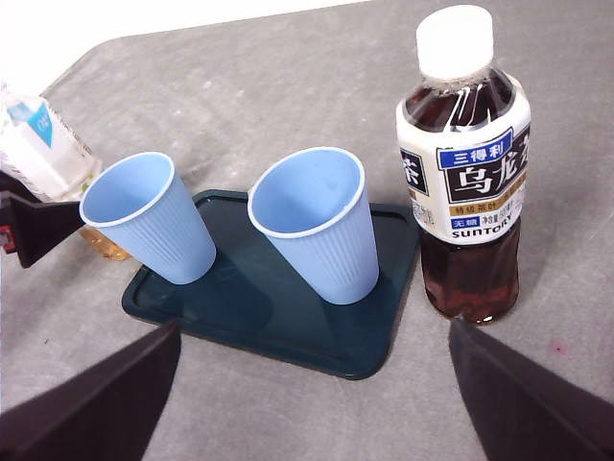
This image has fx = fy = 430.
How big is the gap between the gripper tips and the bottle at x=463, y=122? Reply in plain English.

The bottle at x=463, y=122 is located 121 mm from the end effector's fingertips.

Does the end effector need a leftward or rightward shift to align with the cup at x=176, y=247? Reply in plain English.

The cup at x=176, y=247 is positioned to the gripper's left.

Relative to the gripper, is the tray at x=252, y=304 on the left?

yes

